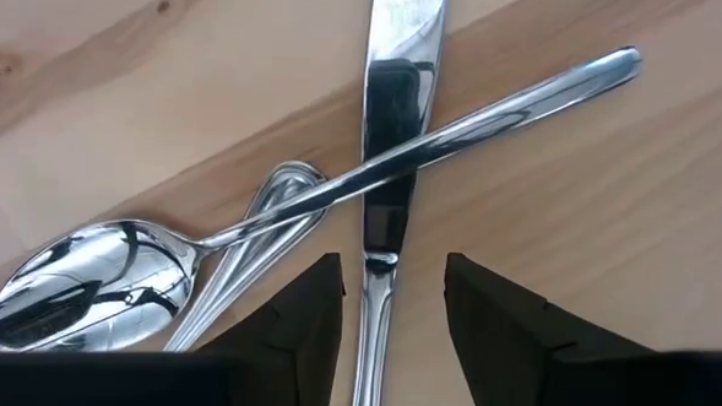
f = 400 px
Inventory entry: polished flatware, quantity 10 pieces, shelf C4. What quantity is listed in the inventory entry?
10 pieces

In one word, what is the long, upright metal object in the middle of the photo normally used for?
Cutting

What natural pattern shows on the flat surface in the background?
Wood grain

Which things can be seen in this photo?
A spoon, a knife, the handle of another utensil, a wooden surface and two dark gripper fingers.

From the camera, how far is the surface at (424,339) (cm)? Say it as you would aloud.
Fourteen centimetres.

